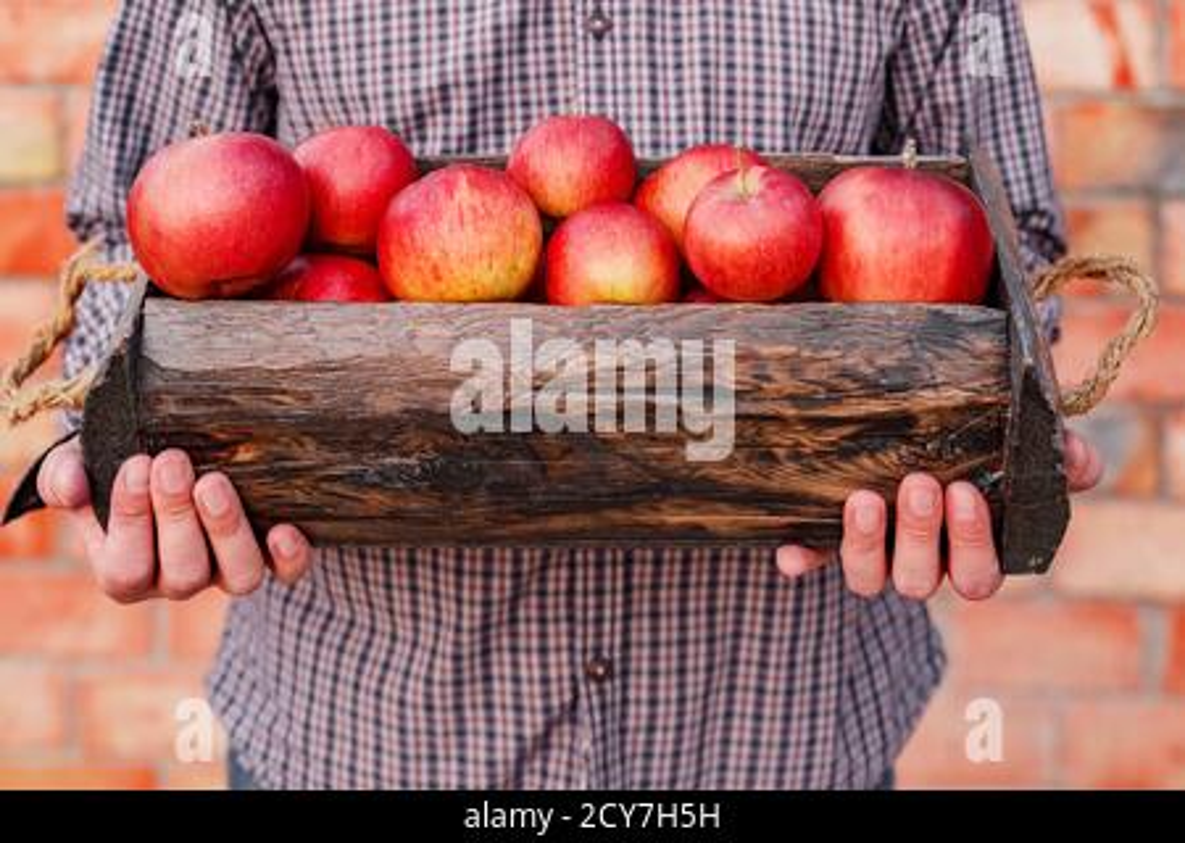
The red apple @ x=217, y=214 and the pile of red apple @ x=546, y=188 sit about 164 mm from each other.
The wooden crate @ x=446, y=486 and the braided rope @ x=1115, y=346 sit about 309 mm from each other.
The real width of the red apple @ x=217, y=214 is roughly 80 mm.
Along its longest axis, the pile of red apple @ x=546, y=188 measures 380 mm.
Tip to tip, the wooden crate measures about 406 mm.
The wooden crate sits 936 mm from the camera.
